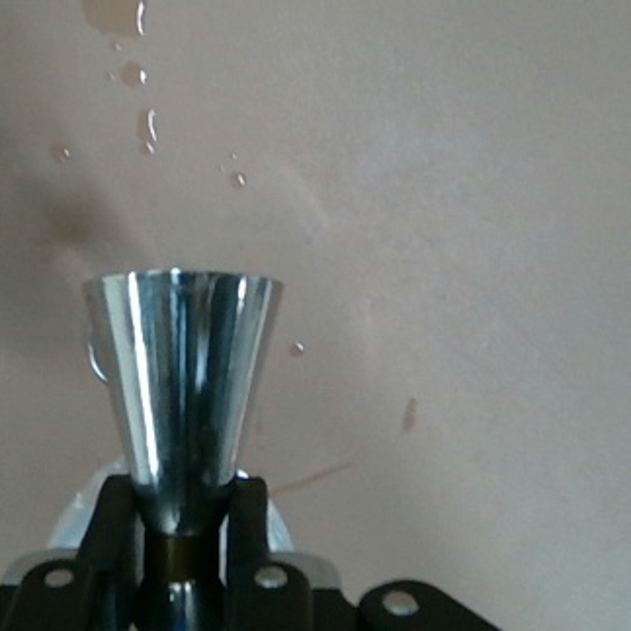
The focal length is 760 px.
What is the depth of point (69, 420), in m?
0.366
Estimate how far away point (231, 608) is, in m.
0.110
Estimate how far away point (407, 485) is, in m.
0.402
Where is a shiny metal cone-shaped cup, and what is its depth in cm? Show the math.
Position in the image: (178, 336)
Opposite edges: (183, 270), (183, 536)
Size in the image = 536 - 270 = 266 px
Actual size: about 5.3 cm
Distance = focal length * actual size / size in the image = 760 * 5.3 / 266 = 15.1 cm
